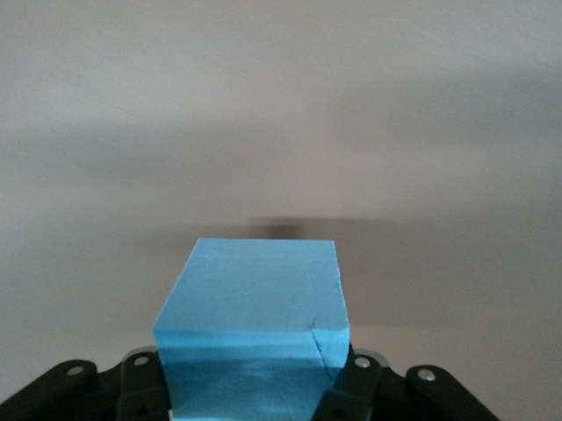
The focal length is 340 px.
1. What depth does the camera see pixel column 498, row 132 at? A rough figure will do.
16 centimeters
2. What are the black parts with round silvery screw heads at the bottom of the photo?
They are the fingers of the gripper.
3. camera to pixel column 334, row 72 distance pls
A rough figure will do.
16 centimeters
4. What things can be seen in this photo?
A blue block, two black gripper fingers and a plain greyish surface with soft shadows are in view.
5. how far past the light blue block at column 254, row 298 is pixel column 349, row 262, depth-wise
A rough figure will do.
7 centimeters
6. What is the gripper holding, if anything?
The gripper is holding a light blue block between its two fingers.
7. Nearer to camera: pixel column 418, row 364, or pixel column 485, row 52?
pixel column 485, row 52
